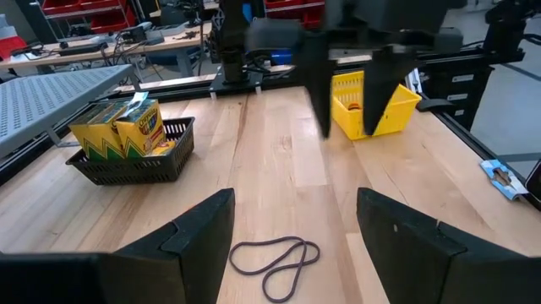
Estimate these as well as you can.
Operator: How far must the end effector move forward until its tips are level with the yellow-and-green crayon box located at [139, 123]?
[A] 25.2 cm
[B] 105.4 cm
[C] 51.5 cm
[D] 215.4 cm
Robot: A
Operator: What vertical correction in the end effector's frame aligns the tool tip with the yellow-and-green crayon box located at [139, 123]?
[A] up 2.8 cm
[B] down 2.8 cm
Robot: B
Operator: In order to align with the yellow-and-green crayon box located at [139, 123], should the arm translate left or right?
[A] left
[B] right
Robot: A
